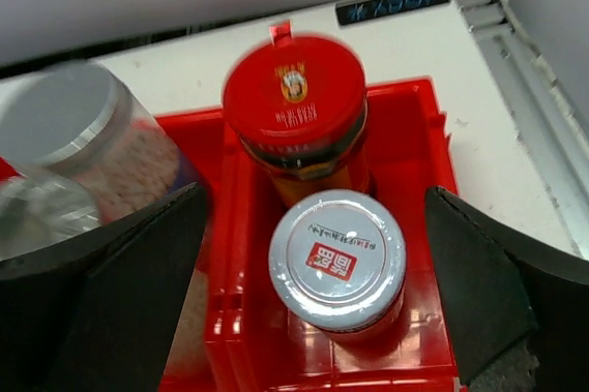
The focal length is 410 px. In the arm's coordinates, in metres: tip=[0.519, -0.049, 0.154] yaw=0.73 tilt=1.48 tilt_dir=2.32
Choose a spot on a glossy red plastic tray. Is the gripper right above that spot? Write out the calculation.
Glossy red plastic tray: at (261, 348)
Spot straight below the gripper: (332, 234)
Gap right in the image ≈ -0.044 m
Gap up in the image ≈ -0.040 m
Image right, in the arm's axes = (cos(yaw), sin(yaw)) = (cos(0.73), sin(0.73)) = (0.745, 0.667)
Image up, in the arm's axes = (-sin(yaw), cos(yaw)) = (-0.667, 0.745)
Move = gap right × image right + gap up × image up = -0.044 × (0.745, 0.667) + (-0.040) × (-0.667, 0.745) = (-0.006, -0.059) m
Target = tip + move = (0.519, -0.049) + (-0.006, -0.059) = (0.513, -0.108) m
Distance to move = √((-0.006)² + (-0.059)²) = 0.059 m
Lined up (within 0.02 m)? 0.059 ≥ 0.02, so no
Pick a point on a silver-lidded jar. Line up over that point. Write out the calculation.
Silver-lidded jar: at (336, 249)
Spot straight below the gripper: (332, 234)
Gap right in the image ≈ 0.003 m
Gap up in the image ≈ -0.007 m
Image right, in the arm's axes = (cos(yaw), sin(yaw)) = (cos(0.73), sin(0.73)) = (0.745, 0.667)
Image up, in the arm's axes = (-sin(yaw), cos(yaw)) = (-0.667, 0.745)
Move = gap right × image right + gap up × image up = 0.003 × (0.745, 0.667) + (-0.007) × (-0.667, 0.745) = (0.007, -0.003) m
Target = tip + move = (0.519, -0.049) + (0.007, -0.003) = (0.526, -0.052) m
Distance to move = √(0.007² + (-0.003)²) = 0.008 m
Already lined up (within 0.02 m)? 0.008 < 0.02, so yes
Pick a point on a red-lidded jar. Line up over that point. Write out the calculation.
Red-lidded jar: at (295, 107)
Spot straight below the gripper: (332, 234)
Gap right in the image ≈ -0.009 m
Gap up in the image ≈ 0.041 m
Image right, in the arm's axes = (cos(yaw), sin(yaw)) = (cos(0.73), sin(0.73)) = (0.745, 0.667)
Image up, in the arm's axes = (-sin(yaw), cos(yaw)) = (-0.667, 0.745)
Move = gap right × image right + gap up × image up = -0.009 × (0.745, 0.667) + 0.041 × (-0.667, 0.745) = (-0.034, 0.025) m
Target = tip + move = (0.519, -0.049) + (-0.034, 0.025) = (0.485, -0.024) m
Distance to move = √((-0.034)² + 0.025²) = 0.042 m
Already lined up (within 0.02 m)? 0.042 ≥ 0.02, so no
